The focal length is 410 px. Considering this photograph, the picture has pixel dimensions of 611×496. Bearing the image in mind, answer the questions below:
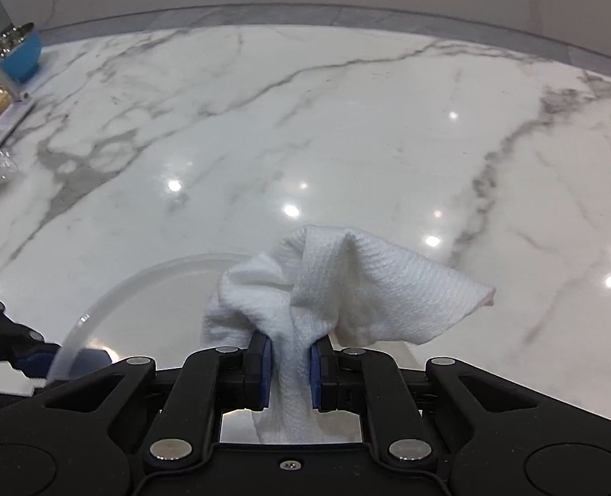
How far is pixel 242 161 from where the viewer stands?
33.9 cm

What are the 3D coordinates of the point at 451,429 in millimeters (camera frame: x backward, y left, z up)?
(-70, -28, -35)

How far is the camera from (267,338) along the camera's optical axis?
11.8 centimetres

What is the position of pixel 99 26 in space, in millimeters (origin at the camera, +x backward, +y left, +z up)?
(-1627, 1022, 1104)

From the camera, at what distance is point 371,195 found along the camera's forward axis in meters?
0.302

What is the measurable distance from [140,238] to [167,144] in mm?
108

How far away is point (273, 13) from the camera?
4.486 feet

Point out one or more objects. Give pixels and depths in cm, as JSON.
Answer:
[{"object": "blue bowl", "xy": [19, 49], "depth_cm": 47.2}, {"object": "cloth", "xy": [349, 294], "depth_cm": 12.5}]

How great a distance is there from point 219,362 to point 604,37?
5.157 feet

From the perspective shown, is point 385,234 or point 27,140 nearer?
point 385,234

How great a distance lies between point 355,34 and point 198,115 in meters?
0.212

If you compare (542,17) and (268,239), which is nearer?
(268,239)

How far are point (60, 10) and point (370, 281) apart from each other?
2.398m

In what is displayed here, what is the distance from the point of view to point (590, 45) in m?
1.035

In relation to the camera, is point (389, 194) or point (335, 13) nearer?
point (389, 194)

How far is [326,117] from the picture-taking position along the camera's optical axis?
35.5 centimetres

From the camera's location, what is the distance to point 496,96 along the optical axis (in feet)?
1.144

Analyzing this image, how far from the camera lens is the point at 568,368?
0.697ft
